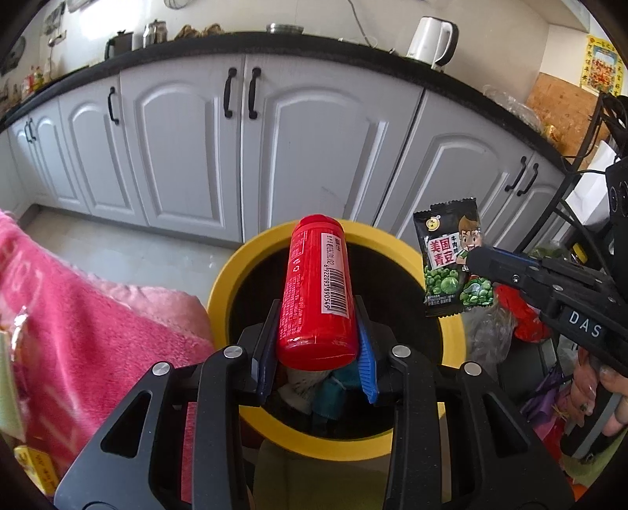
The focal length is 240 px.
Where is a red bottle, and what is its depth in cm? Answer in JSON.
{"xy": [317, 323], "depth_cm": 8.9}
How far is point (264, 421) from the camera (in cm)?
14.7
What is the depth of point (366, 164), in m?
0.563
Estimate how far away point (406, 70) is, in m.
0.364
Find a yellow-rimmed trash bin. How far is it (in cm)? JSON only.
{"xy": [387, 270], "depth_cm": 31.8}
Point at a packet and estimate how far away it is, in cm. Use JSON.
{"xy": [448, 231], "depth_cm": 14.7}
